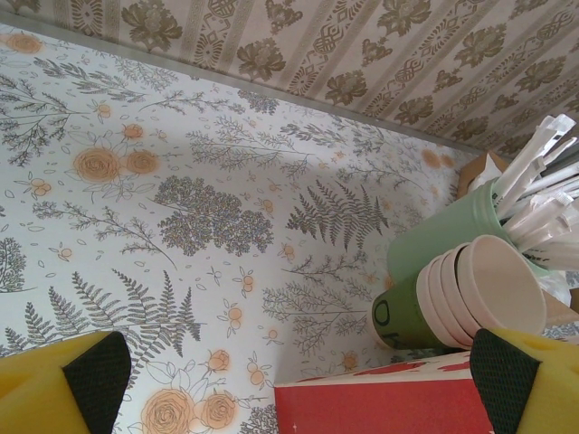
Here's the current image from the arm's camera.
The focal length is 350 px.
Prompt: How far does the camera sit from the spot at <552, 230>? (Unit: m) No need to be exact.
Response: Looks like 0.28 m.

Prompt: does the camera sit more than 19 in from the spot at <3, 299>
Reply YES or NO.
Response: NO

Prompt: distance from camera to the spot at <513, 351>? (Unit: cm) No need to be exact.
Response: That's 8 cm.

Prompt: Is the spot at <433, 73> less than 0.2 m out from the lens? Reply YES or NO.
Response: NO

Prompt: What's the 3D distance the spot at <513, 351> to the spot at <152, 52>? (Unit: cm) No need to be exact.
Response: Roughly 51 cm in a straight line.

